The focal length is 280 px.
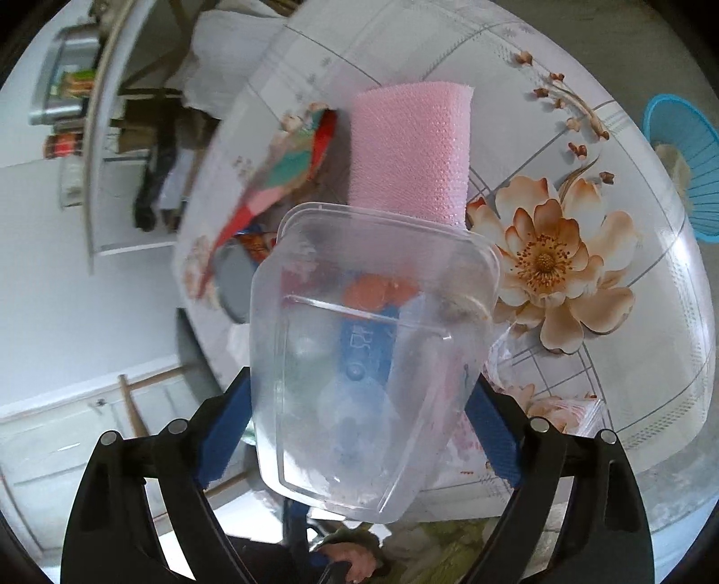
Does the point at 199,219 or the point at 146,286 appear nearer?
the point at 199,219

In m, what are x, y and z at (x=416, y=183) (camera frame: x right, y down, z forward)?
(0.036, -0.067, 0.152)

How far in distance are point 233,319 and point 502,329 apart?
0.633 ft

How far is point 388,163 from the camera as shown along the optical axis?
0.524 feet

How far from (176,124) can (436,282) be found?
1.149 meters

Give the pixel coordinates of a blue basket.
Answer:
(683, 166)

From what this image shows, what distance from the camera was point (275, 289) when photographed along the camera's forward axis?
8.2 centimetres

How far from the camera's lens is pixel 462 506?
19.8cm

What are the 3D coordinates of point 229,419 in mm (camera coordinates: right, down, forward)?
(-42, 40, 78)

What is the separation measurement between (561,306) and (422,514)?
260 mm

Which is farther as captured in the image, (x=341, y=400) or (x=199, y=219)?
(x=199, y=219)

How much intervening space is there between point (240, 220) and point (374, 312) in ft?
0.438

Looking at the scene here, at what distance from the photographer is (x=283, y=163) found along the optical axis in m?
0.153

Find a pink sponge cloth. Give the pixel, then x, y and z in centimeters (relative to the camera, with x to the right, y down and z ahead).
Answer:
[409,152], at (3.2, -8.7, 14.9)

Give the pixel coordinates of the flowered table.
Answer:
(629, 359)

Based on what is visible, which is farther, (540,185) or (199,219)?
(199,219)

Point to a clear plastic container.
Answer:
(369, 359)

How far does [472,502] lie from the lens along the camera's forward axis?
0.190 m

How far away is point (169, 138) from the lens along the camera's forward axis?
0.689 meters

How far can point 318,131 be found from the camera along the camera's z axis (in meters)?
0.159

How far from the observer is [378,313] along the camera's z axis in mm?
77
